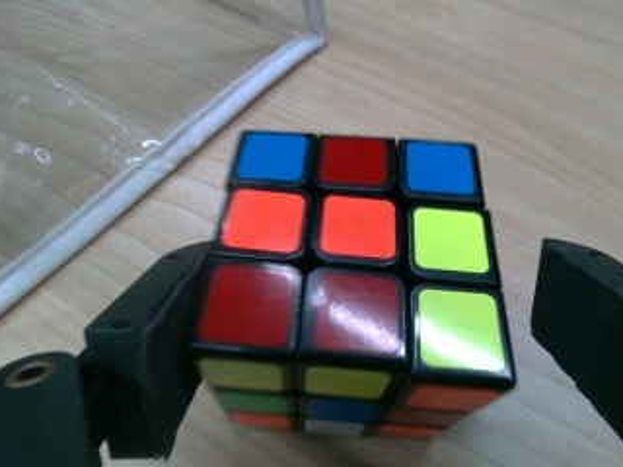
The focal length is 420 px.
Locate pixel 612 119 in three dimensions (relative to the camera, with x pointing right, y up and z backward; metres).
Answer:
(0.142, 0.054, -0.189)

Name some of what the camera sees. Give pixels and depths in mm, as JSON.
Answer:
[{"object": "tabletop", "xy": [612, 127], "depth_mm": 187}]

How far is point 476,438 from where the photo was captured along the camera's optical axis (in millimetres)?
114

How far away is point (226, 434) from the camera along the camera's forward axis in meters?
0.12

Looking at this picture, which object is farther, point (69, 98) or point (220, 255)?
point (69, 98)

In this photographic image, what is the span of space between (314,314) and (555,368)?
0.319 feet

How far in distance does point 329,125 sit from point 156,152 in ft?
0.24

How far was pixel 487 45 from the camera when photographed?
0.731 ft

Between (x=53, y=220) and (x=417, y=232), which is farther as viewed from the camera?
(x=53, y=220)

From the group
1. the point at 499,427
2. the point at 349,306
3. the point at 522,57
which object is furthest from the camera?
the point at 522,57

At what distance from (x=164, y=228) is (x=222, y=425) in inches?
2.83

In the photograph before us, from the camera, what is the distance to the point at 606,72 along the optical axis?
210 millimetres

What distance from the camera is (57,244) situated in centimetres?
14.9

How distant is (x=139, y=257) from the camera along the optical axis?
149 mm

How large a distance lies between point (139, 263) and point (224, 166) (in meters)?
0.05

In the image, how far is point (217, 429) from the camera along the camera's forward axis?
4.62 inches

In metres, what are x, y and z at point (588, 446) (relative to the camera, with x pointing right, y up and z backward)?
(0.077, -0.059, -0.112)

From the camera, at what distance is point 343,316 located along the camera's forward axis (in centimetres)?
6.7
